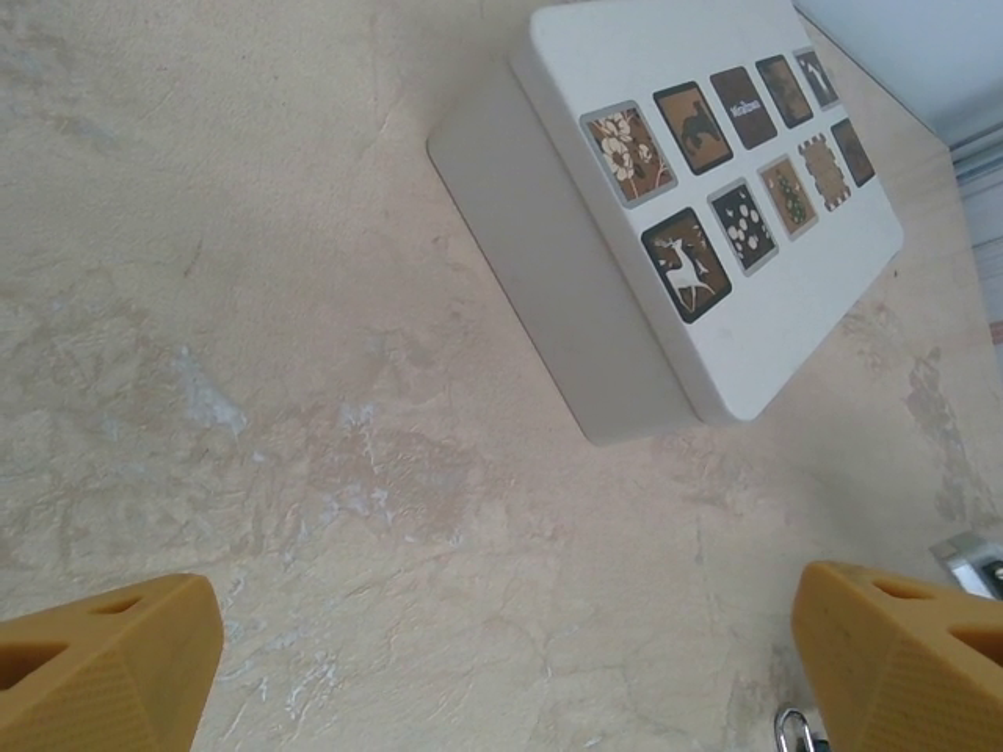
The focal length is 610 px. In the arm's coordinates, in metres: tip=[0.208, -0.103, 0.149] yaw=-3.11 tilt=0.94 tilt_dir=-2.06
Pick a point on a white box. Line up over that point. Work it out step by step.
White box: at (655, 332)
Spot straight below the gripper: (262, 582)
Gap right in the image ≈ 0.121 m
Gap up in the image ≈ 0.094 m
Image right, in the arm's axes = (cos(yaw), sin(yaw)) = (cos(-3.11), sin(-3.11)) = (-1.000, -0.032)
Image up, in the arm's axes = (-sin(yaw), cos(yaw)) = (0.032, -1.000)
Move = gap right × image right + gap up × image up = 0.121 × (-1.000, -0.032) + 0.094 × (0.032, -1.000) = (-0.118, -0.098) m
Goal = tip + move = (0.208, -0.103) + (-0.118, -0.098) = (0.090, -0.201) m
Distance to move = √((-0.118)² + (-0.098)²) = 0.153 m
Lined up before the move (within 0.02 m)? 0.153 ≥ 0.02, so no
